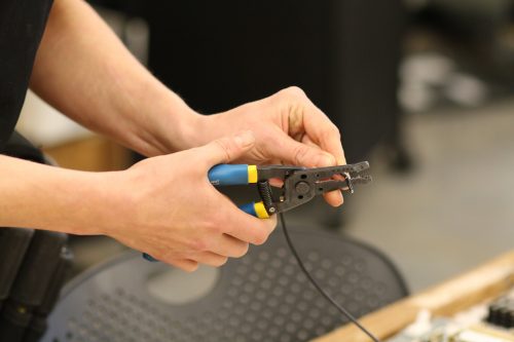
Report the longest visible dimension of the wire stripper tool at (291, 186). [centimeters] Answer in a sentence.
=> In the real world, the longest dimension of the wire stripper tool at (291, 186) is about 16.4 centimeters.
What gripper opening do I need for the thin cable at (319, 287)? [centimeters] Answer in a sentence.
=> The thin cable at (319, 287) has a width of 0.4 centimeters.
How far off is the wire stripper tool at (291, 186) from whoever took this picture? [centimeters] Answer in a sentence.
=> Measured from the camera, the wire stripper tool at (291, 186) is 85.2 centimeters away.
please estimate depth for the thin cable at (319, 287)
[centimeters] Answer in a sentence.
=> From the viewpoint of this photo, the thin cable at (319, 287) is 97.0 centimeters away.
